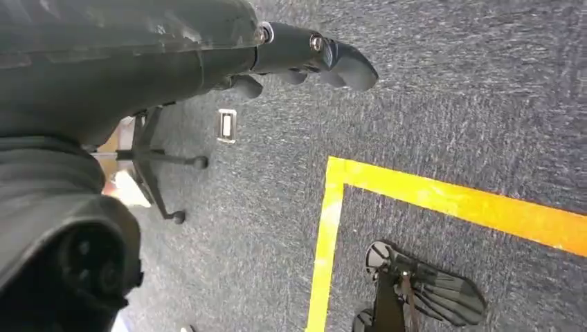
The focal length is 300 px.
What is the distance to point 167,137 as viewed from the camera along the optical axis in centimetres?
123.0

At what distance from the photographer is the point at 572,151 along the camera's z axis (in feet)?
1.304

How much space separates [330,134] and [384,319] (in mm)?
390

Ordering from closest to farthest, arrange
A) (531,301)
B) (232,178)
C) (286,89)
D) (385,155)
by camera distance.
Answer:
(531,301)
(385,155)
(286,89)
(232,178)

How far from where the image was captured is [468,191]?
1.603 feet

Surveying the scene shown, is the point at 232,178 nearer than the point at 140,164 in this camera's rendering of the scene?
Yes

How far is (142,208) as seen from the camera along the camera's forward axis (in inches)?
59.60

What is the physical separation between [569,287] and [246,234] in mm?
762

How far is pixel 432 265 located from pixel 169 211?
3.629ft

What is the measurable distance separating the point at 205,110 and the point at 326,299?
0.713 m

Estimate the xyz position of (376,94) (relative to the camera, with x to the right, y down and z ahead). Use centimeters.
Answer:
(14.9, -15.1, 58.7)

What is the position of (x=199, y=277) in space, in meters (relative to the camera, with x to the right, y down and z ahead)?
(-0.403, 0.423, 1.185)

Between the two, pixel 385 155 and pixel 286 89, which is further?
pixel 286 89

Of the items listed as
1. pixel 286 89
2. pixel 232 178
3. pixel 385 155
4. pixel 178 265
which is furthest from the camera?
pixel 178 265

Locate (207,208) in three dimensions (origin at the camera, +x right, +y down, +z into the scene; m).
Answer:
(-0.338, 0.136, 1.081)

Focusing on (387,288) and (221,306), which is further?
(221,306)

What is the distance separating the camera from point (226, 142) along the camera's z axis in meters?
0.951

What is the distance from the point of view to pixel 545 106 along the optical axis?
41.1 cm

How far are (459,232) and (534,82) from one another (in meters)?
0.252

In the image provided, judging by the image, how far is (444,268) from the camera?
20.77 inches

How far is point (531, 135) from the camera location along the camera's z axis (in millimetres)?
425

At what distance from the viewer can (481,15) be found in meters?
0.452

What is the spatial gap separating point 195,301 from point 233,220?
0.509 metres
